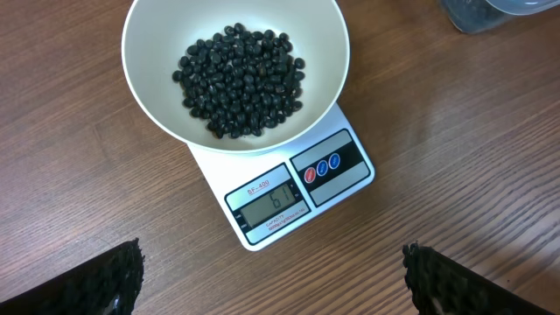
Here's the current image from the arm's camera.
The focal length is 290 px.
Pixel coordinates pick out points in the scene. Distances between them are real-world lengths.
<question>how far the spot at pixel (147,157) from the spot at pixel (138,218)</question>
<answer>My estimate is 6.1 cm.</answer>
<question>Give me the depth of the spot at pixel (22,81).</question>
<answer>About 29.6 cm.</answer>
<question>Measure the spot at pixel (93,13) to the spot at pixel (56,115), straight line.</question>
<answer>It's about 12.2 cm.</answer>
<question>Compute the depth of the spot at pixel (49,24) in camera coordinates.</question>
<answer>I'd estimate 30.8 cm.</answer>
